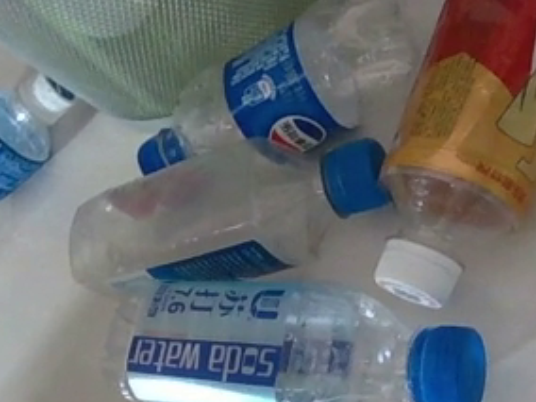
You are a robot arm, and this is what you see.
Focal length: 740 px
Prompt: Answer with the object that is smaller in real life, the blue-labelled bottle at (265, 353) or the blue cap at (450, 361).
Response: blue cap

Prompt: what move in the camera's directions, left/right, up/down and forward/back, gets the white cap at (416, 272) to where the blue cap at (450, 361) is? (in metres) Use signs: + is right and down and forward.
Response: [0.006, 0.031, -0.023]

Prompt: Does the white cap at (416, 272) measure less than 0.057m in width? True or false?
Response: True

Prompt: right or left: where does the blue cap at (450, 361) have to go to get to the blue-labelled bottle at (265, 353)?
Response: left

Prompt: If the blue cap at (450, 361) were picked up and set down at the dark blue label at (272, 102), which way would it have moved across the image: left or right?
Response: left

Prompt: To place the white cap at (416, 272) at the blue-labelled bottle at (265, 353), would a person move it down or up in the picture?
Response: down

